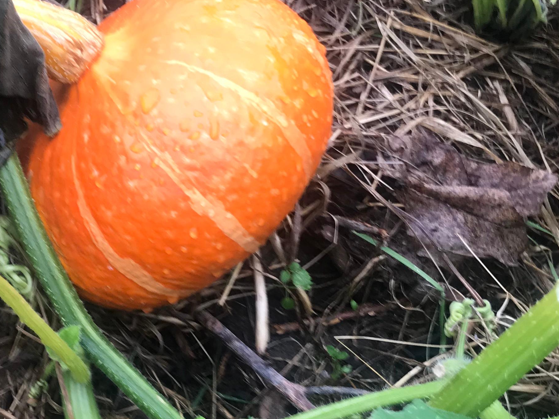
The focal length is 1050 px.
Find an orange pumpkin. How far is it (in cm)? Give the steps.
Pixel: (181, 143)
Edges: (79, 290), (279, 3)
Span in pixels = √((279 − 79)² + (290 − 3)²) = 350 px
Physical span ≈ 16.2 cm
Depth = focal length × physical span ÷ span in pixels = 1050 × 16.2 ÷ 350 = 48.6 cm
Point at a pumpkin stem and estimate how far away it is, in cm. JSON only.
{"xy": [57, 33], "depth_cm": 48.1}
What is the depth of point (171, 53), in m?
0.481
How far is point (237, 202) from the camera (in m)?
0.480
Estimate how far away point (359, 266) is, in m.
0.560
